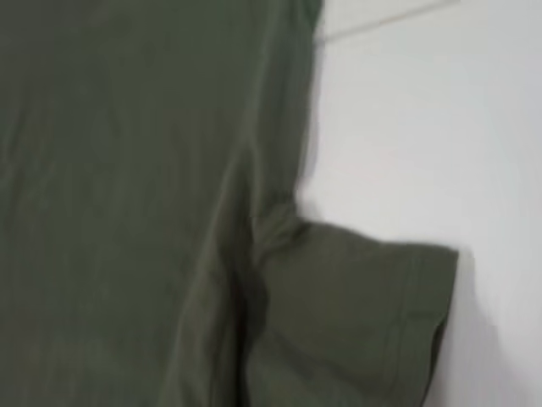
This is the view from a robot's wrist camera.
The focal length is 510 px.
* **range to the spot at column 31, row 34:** 46 cm
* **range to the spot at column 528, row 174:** 24 cm
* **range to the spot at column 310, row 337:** 25 cm
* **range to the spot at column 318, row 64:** 32 cm
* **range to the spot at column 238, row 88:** 33 cm
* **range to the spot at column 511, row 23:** 28 cm
